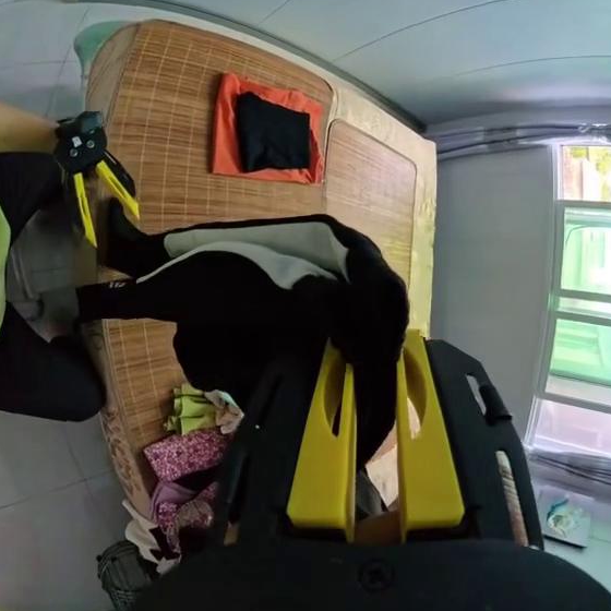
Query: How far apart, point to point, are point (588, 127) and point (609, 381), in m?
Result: 1.94 m
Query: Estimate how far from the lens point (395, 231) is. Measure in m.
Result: 1.52 m
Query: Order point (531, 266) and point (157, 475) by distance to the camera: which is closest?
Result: Point (157, 475)
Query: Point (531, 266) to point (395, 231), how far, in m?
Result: 1.28 m
